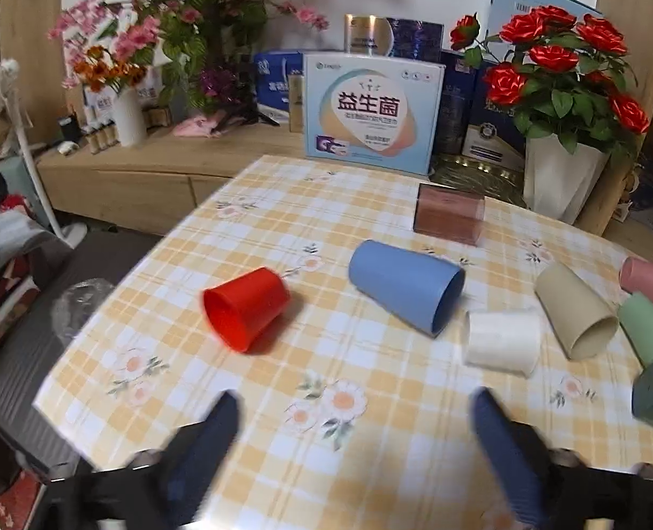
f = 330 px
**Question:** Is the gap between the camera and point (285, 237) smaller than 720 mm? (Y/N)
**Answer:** Y

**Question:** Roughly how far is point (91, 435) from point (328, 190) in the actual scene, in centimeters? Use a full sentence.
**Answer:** Measured point to point, point (91, 435) and point (328, 190) are 47.0 cm apart.

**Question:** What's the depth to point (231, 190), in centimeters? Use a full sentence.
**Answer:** From the lens, point (231, 190) is about 53.9 cm away.

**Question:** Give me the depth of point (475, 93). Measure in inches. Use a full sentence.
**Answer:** Point (475, 93) appears at a camera distance of 25.5 in.

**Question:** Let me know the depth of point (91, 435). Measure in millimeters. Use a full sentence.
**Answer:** From the viewpoint of this photo, point (91, 435) is 219 mm away.

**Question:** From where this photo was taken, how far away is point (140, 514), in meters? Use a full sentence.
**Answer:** Looking through the camera, point (140, 514) is about 0.049 m away.

